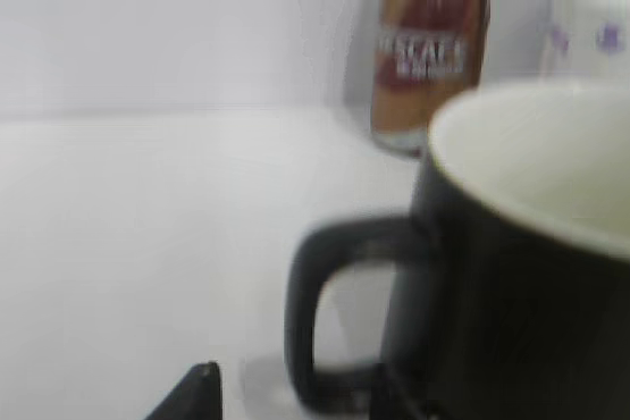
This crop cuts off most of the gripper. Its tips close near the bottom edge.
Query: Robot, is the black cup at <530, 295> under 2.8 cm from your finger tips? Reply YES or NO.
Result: NO
